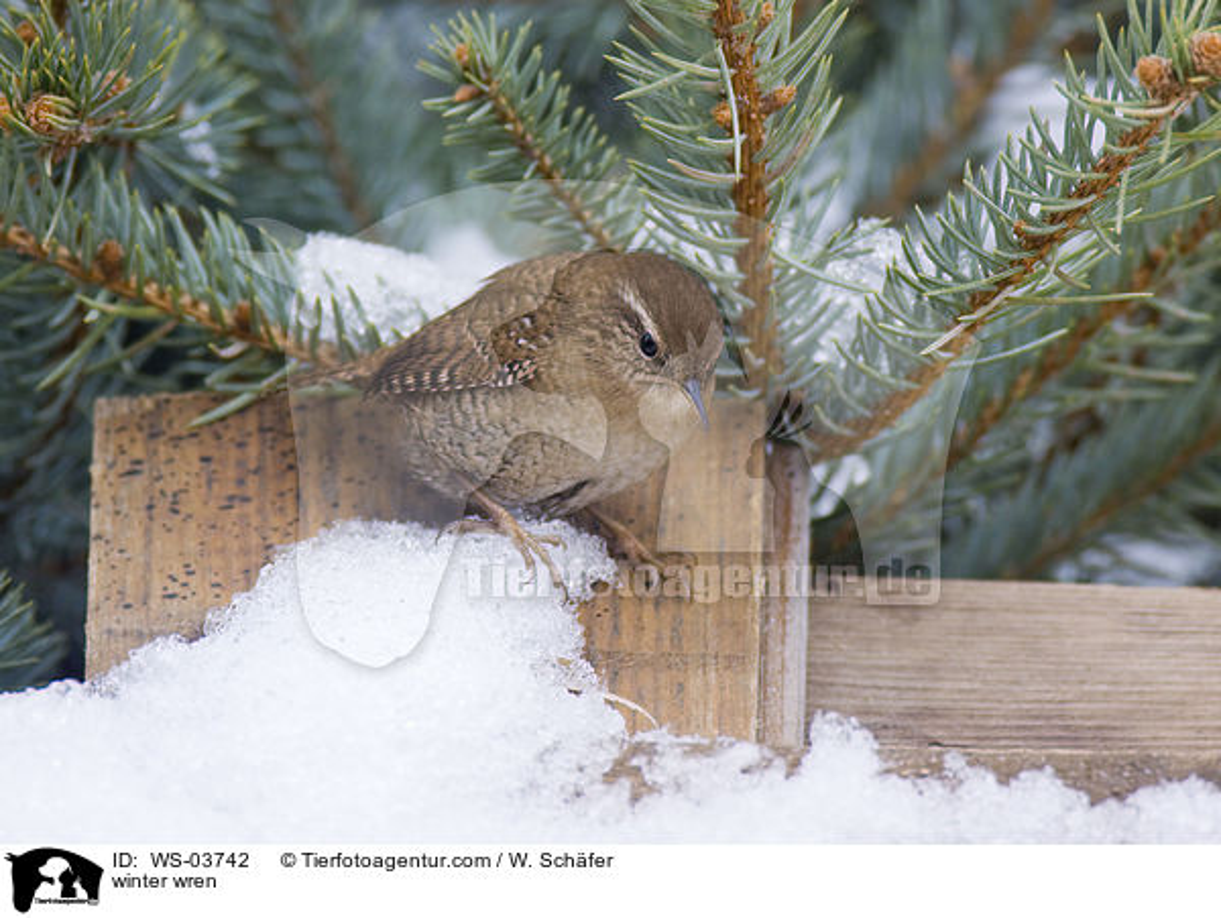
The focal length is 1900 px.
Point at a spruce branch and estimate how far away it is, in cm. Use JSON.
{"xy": [532, 131], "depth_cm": 41.2}
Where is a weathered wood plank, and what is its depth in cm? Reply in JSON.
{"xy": [349, 469], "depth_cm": 42.9}
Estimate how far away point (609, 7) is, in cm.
52.6
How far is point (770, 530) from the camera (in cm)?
43.3
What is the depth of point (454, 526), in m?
0.414
